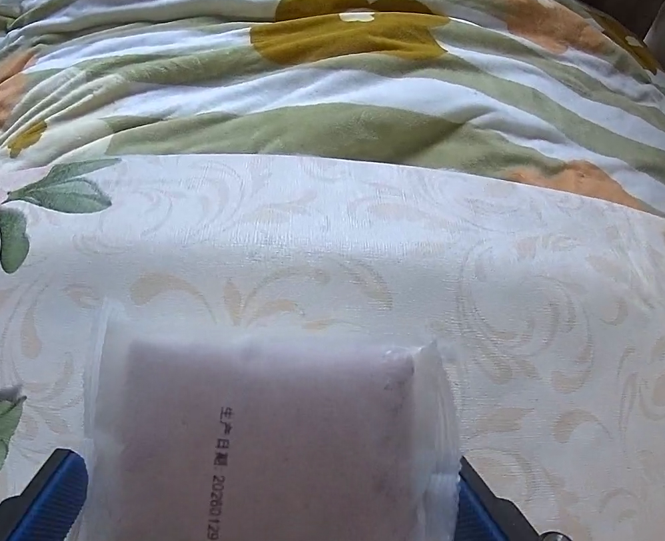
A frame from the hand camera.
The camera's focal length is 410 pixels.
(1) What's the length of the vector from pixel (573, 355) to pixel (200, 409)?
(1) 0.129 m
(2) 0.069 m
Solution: 1
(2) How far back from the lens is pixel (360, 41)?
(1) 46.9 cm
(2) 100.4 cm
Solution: 1
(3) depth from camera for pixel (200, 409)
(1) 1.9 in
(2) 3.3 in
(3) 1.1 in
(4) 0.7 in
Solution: 2
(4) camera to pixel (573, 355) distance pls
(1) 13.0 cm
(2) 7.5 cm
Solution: 1
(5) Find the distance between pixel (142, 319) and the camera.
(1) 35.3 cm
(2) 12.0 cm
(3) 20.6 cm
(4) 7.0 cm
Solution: 2
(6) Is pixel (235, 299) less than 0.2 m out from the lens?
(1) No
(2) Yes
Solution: 2
